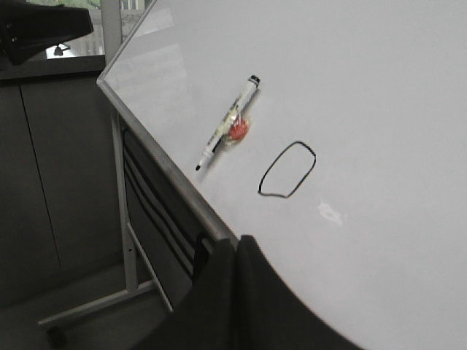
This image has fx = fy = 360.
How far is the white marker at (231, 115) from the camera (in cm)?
43.8
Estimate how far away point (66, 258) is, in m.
1.246
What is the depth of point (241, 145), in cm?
43.6
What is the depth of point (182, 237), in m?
0.626
